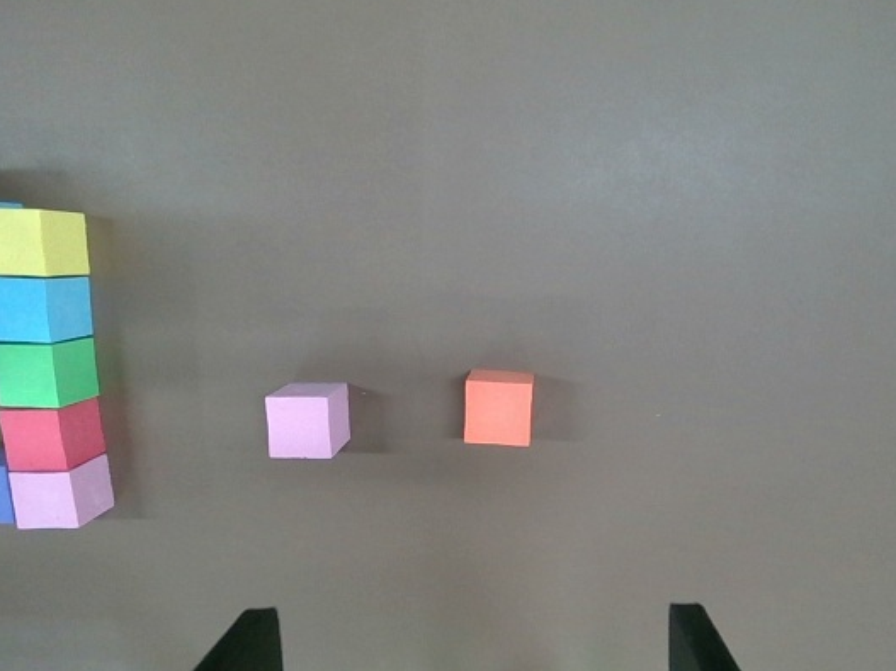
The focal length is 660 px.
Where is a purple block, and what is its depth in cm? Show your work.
Pixel: (305, 413)
Edges: (267, 421), (349, 421)
Size in the image = 349 − 267 = 82 px
Real size ≈ 7.7 cm
Depth = focal length × real size / size in the image = 660 × 7.7 / 82 = 62.0 cm
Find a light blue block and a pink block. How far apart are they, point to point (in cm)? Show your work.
Light blue block: pixel (33, 311), depth ≈ 60.8 cm
Pink block: pixel (48, 498), depth ≈ 64.4 cm
Gap across the image ≈ 18.2 cm
Depth gap = 64.4 − 60.8 = 3.6 cm
Total distance = √(gap across the image² + depth gap²) = √(18.2² + 3.6²) = 18.6 cm
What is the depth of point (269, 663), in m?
0.145
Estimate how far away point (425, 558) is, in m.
0.707
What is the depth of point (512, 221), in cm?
63.2
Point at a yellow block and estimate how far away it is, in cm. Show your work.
Pixel: (22, 240)
Edges: (32, 209), (32, 276)
Size in the image = 276 − 209 = 67 px
Real size ≈ 6.0 cm
Depth = focal length × real size / size in the image = 660 × 6.0 / 67 = 59.1 cm
